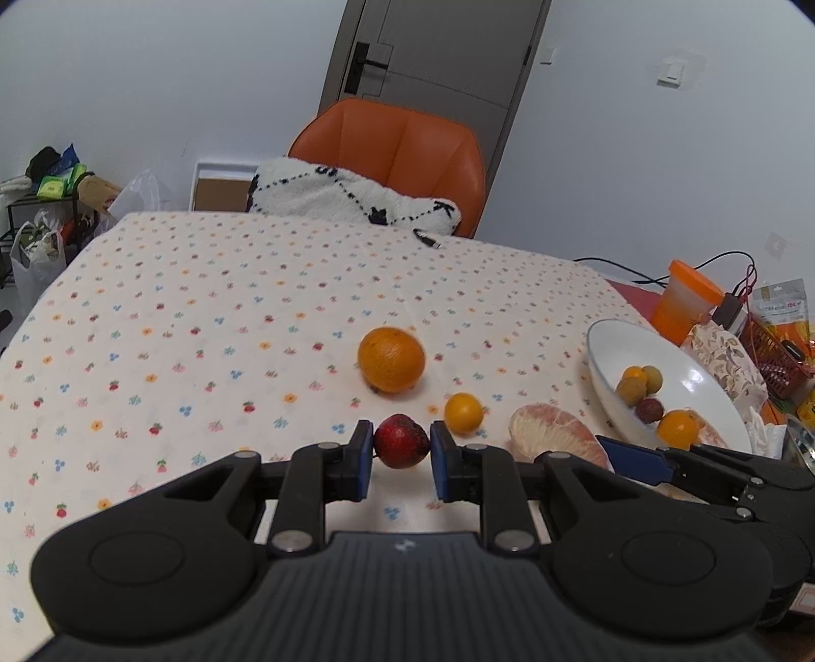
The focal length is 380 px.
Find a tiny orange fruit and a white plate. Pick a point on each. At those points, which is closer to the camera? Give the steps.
Tiny orange fruit: pixel (462, 410), depth ≈ 21.8 cm
White plate: pixel (615, 343), depth ≈ 33.3 cm
Compare the depths: 21.8 < 33.3
Answer: tiny orange fruit
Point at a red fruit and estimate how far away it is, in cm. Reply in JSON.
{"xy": [400, 440], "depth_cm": 14.3}
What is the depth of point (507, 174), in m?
1.62
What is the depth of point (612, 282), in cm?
60.4
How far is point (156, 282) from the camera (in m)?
0.27
